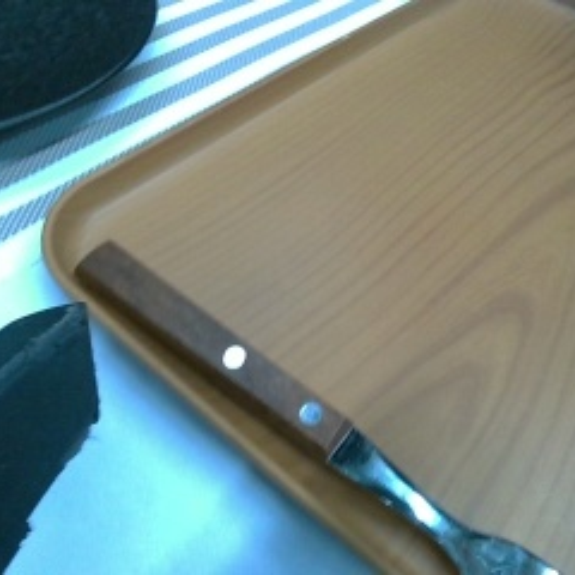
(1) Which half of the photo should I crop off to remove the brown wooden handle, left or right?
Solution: left
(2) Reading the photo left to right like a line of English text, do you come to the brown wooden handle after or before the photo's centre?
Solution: before
